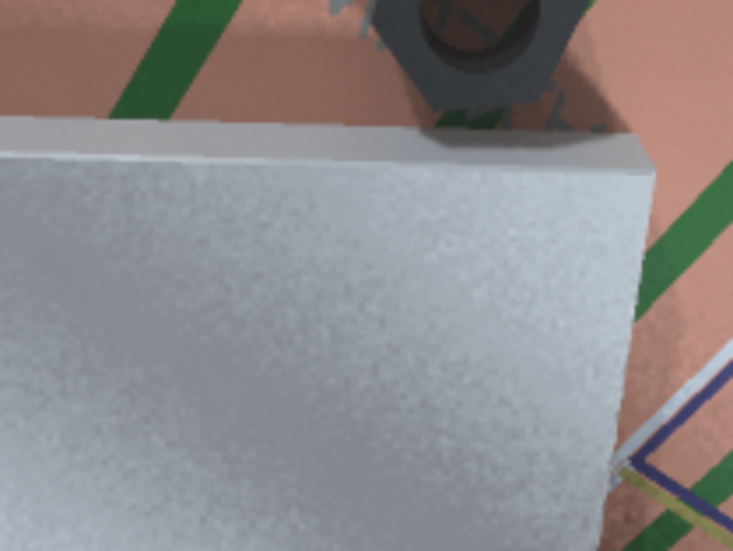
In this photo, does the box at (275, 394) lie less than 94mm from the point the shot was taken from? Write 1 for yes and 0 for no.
0
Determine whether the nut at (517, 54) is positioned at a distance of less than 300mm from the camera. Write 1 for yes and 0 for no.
1
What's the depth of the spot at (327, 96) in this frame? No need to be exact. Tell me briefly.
I'd estimate 190mm.
